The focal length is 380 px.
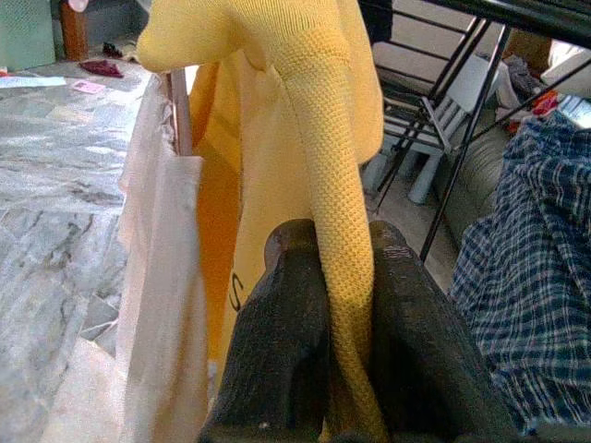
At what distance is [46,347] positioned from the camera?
80.1 centimetres

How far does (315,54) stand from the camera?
0.251 feet

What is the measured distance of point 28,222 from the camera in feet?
3.443

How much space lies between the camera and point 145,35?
13.7 cm

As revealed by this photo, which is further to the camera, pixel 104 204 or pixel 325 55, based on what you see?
pixel 104 204

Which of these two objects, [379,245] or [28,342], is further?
[28,342]

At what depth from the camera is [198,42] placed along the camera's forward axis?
123 millimetres

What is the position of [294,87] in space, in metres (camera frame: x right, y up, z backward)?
(0.000, 0.026, -0.077)

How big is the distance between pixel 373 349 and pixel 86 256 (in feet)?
3.619

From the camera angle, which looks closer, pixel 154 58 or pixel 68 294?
pixel 154 58

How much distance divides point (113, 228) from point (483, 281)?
1003 mm

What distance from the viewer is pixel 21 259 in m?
0.952

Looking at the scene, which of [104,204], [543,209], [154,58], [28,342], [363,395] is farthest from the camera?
[104,204]

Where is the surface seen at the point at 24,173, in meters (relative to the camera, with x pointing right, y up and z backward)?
(-0.857, 0.132, -1.200)

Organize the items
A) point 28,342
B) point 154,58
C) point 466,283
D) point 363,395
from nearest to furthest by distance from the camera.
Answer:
1. point 363,395
2. point 154,58
3. point 466,283
4. point 28,342

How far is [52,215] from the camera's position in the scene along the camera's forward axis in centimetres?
109.0

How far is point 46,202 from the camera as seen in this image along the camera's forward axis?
3.701 feet

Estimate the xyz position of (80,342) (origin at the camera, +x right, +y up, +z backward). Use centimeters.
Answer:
(-46.6, -27.9, -82.3)

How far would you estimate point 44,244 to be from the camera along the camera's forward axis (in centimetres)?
100.7

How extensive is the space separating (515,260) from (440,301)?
1.290 ft

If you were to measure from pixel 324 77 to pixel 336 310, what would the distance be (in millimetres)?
45

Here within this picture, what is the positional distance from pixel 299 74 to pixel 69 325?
96.3 cm

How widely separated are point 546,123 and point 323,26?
0.405m
